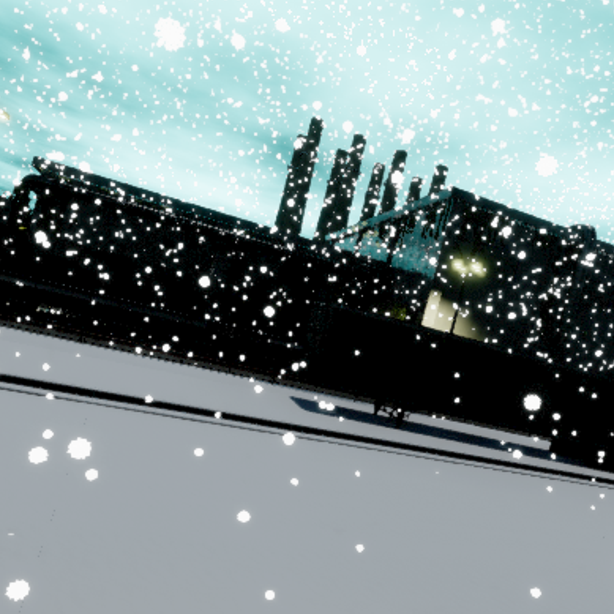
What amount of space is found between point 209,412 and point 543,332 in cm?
3629

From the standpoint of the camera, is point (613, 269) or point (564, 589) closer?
point (564, 589)

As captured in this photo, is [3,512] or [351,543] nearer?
[3,512]

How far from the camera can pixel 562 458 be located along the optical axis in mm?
20285

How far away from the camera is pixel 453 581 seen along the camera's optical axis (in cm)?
651

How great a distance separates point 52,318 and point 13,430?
18.9 m

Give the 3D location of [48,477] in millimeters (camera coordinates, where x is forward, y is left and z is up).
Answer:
(6864, 3615, -2416)

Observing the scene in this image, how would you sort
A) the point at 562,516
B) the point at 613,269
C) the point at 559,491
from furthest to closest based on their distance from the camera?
the point at 613,269
the point at 559,491
the point at 562,516

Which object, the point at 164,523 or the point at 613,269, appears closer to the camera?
the point at 164,523

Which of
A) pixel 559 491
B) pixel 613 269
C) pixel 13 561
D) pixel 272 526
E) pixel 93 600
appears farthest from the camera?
pixel 613 269

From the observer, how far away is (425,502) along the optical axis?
1001cm

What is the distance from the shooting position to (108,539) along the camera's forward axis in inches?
217

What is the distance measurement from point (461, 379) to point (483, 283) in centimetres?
2491

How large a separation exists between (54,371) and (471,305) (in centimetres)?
3389

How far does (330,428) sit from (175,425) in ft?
15.3

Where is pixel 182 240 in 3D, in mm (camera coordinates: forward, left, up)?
(44142, 10617, 5340)

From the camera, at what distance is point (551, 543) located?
9.25m

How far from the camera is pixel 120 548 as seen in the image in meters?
5.37

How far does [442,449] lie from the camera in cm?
1535

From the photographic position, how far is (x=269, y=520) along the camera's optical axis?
718 cm

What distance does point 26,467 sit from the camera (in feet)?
23.0

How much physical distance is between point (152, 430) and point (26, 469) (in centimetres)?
373

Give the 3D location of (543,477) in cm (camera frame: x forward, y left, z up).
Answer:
(1620, -789, -574)
